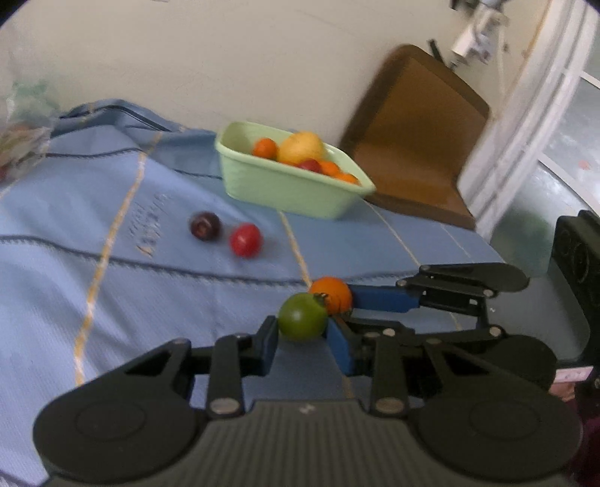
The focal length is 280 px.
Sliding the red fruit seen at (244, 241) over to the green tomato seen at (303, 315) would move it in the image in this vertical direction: down.
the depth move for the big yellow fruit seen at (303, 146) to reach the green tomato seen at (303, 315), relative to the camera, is closer
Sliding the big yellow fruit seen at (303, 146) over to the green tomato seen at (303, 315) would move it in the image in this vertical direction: down.
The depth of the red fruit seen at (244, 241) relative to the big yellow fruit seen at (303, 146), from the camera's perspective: closer.
